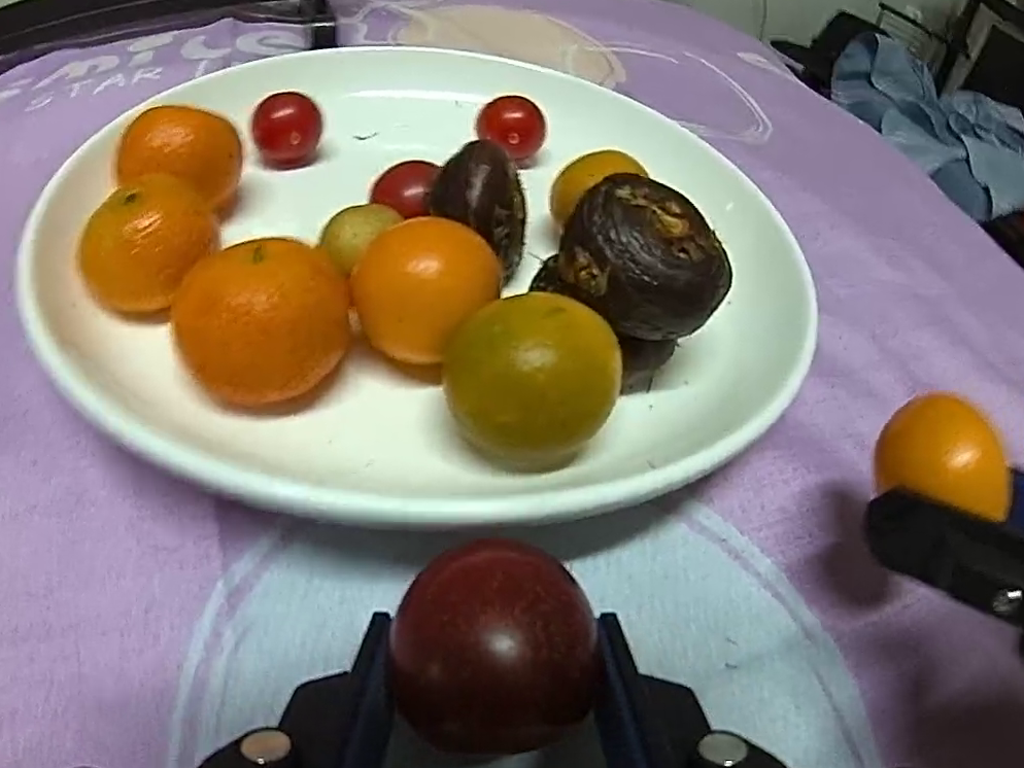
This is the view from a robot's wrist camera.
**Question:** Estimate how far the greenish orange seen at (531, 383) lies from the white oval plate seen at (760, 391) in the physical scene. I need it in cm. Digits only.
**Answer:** 6.6

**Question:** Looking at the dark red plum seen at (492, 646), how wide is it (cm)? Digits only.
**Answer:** 3.5

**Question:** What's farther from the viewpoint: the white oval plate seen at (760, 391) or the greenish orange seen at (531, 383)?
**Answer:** white oval plate

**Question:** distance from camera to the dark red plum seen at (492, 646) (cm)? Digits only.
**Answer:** 9.5

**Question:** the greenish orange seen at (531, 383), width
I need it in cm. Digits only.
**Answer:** 3.9

